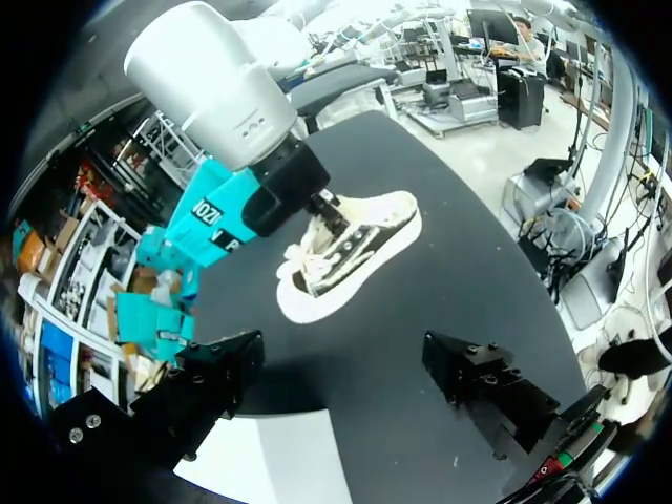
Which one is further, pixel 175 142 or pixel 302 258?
pixel 175 142

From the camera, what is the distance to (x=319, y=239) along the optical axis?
294 millimetres

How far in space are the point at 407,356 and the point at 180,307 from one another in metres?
1.848

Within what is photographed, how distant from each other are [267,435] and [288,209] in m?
0.339

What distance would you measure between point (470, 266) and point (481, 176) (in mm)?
1332

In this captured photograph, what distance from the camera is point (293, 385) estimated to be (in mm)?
288

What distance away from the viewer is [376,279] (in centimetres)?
33.1

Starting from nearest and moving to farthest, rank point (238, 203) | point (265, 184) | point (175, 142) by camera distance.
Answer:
point (265, 184) → point (238, 203) → point (175, 142)

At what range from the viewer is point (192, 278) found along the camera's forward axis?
4.969 ft

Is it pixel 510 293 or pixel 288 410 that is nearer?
pixel 510 293

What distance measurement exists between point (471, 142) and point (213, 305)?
198.9 cm

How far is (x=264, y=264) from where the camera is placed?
1.464 feet

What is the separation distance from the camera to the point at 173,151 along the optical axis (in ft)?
8.933

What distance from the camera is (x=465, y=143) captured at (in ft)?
4.718

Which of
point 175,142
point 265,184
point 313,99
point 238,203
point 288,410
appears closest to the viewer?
point 265,184

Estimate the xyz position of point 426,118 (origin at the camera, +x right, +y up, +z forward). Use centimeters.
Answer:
(78.9, 132.3, 167.9)

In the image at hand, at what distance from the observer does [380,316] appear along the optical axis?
0.298 meters

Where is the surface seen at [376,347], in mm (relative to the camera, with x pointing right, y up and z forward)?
(45, -118, 278)

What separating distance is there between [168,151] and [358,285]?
4.339m

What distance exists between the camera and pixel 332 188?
1.599 ft

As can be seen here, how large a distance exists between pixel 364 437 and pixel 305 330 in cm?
18.6

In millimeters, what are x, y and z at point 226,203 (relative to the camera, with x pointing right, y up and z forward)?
(-245, 116, 410)

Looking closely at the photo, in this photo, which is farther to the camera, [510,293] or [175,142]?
[175,142]
